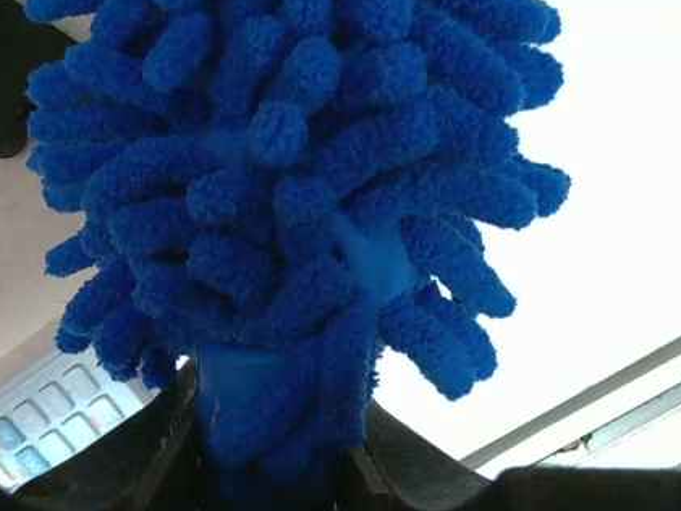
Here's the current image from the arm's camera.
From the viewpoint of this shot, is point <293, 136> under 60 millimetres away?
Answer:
No.
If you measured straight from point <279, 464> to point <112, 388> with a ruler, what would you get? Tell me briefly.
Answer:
approx 120 millimetres
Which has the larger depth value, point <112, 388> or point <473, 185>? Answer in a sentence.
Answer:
It's point <112, 388>.
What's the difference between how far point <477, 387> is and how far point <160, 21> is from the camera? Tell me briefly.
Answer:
Around 129 millimetres deeper.
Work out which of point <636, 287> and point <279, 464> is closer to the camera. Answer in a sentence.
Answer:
The closer one is point <279, 464>.
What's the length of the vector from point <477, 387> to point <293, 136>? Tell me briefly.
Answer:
163 millimetres or so.
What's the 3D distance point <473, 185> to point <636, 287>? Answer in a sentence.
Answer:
The distance is about 153 millimetres.
